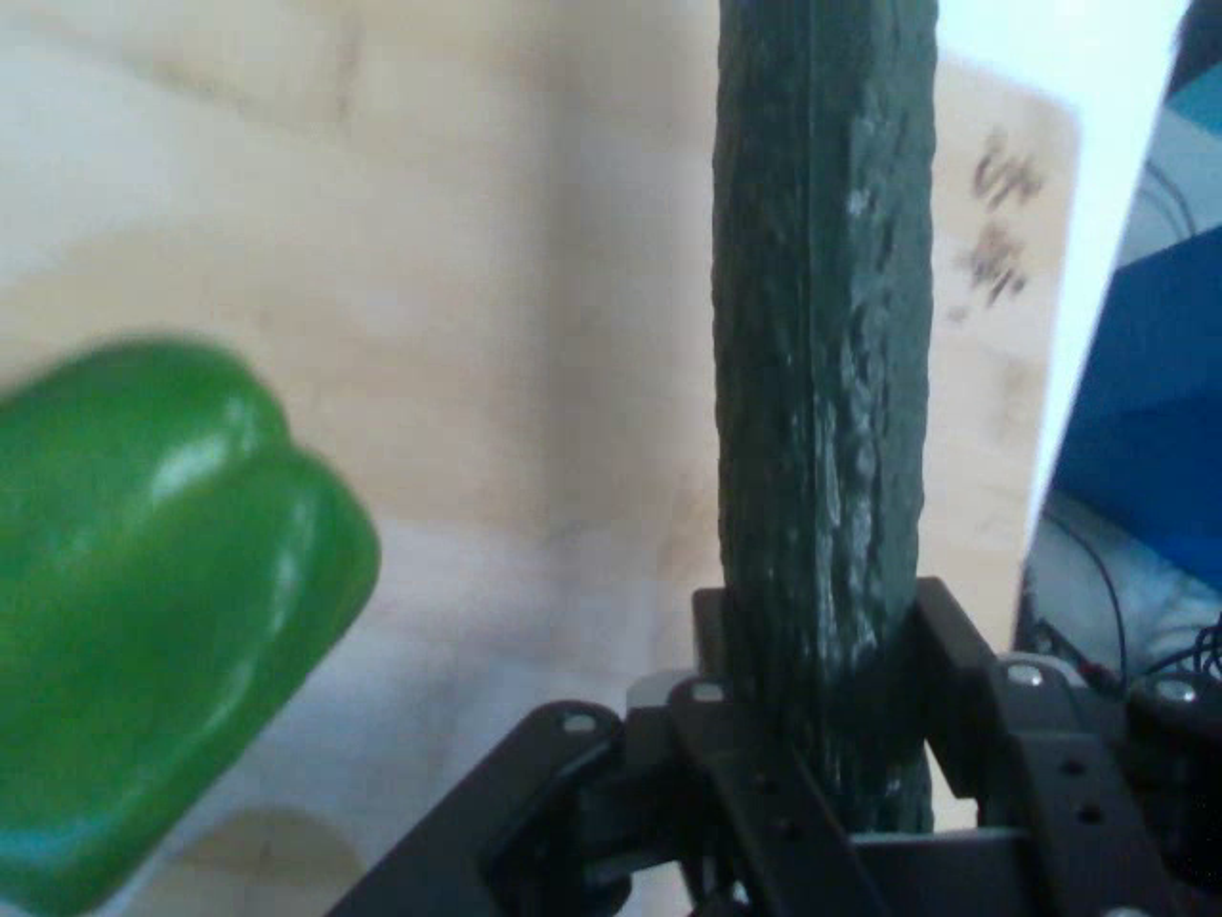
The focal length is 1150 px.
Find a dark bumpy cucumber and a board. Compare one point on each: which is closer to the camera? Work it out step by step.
Dark bumpy cucumber: at (825, 383), depth ≈ 15.7 cm
Board: at (480, 325), depth ≈ 24.3 cm
Compare the depths: 15.7 < 24.3
Closer to the camera: dark bumpy cucumber
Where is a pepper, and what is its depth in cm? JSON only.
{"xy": [155, 612], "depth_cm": 16.5}
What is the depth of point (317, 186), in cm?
23.6
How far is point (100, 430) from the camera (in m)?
0.167
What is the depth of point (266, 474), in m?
0.176
